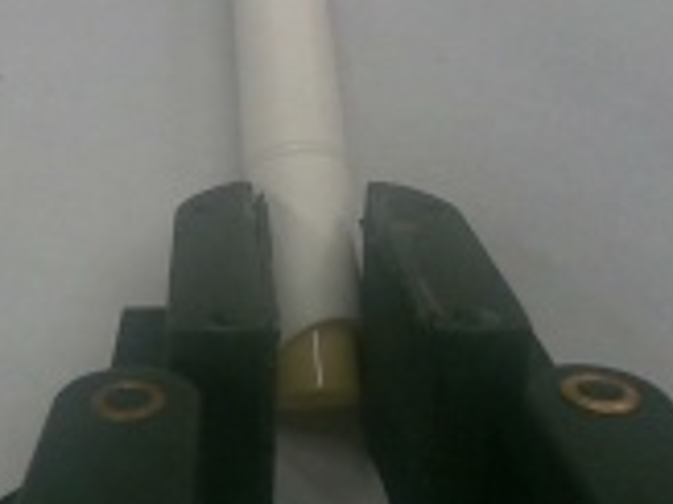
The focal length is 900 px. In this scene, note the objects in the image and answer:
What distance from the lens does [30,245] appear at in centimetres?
11.1

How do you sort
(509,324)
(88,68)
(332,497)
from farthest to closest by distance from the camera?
(88,68) → (332,497) → (509,324)

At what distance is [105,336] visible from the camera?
10.8 centimetres

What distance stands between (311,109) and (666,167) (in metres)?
0.050

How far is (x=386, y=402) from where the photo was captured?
8.4 centimetres

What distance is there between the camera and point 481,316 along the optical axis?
2.95 inches

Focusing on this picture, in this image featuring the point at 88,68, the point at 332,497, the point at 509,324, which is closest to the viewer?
the point at 509,324

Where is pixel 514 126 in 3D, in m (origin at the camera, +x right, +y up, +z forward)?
(0.023, 0.017, 0.124)

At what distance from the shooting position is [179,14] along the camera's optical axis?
0.413 ft

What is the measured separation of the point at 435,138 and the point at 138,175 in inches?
1.56

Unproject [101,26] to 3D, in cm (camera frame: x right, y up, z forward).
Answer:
(-3.3, 3.2, 12.4)

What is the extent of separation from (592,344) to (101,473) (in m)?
0.070

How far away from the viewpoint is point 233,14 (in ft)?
0.402

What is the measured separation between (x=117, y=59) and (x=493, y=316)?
0.072 metres

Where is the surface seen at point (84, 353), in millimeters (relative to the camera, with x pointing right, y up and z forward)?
(-31, -12, 106)

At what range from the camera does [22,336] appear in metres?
0.107

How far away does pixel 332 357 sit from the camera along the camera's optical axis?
0.296 feet

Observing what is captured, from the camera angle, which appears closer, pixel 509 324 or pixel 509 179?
pixel 509 324

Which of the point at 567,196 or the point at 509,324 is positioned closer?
the point at 509,324

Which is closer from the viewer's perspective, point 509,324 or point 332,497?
point 509,324

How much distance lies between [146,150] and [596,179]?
5.9cm

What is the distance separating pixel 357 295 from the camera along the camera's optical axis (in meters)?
0.092

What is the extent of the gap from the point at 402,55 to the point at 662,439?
73 mm
